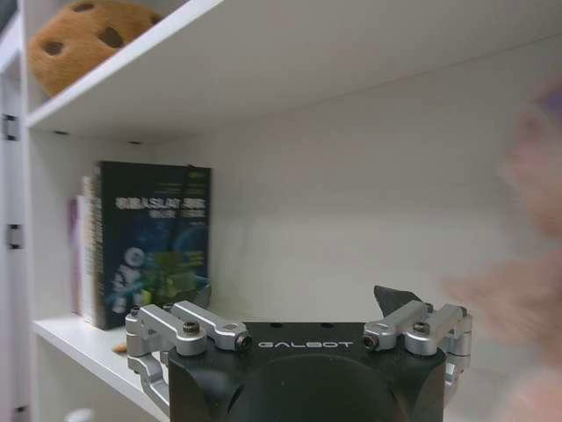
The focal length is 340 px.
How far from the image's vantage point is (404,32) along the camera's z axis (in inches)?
12.02

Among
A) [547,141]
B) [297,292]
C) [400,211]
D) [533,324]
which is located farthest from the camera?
[297,292]

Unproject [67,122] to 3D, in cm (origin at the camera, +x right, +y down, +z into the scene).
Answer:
(-34.4, -15.0, 55.9)

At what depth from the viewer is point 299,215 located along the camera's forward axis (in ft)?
1.687

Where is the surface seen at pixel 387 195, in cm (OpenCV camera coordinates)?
(13.7, -2.2, 42.4)

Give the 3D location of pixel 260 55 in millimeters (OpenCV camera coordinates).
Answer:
(-17, -159, 345)

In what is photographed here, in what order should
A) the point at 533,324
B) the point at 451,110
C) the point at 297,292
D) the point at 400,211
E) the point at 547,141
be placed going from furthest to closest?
1. the point at 297,292
2. the point at 400,211
3. the point at 451,110
4. the point at 547,141
5. the point at 533,324

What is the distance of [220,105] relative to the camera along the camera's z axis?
495mm

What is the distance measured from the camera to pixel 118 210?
21.08 inches

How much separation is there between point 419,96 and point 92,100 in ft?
1.381

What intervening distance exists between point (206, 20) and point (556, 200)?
0.991 ft

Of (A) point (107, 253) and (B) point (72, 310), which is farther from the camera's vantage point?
(B) point (72, 310)

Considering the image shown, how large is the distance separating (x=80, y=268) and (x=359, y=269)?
476mm

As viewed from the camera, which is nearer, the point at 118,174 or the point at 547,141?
the point at 547,141

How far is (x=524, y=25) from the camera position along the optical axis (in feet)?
0.972

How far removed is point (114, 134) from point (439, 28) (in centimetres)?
57.1

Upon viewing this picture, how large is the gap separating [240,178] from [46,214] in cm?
35.0

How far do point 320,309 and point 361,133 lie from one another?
0.250 meters

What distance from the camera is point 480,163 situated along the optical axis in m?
0.359

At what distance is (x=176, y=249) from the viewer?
0.605 meters

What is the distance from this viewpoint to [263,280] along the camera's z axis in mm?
563

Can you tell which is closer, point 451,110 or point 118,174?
point 451,110

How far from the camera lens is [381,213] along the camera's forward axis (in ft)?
1.411
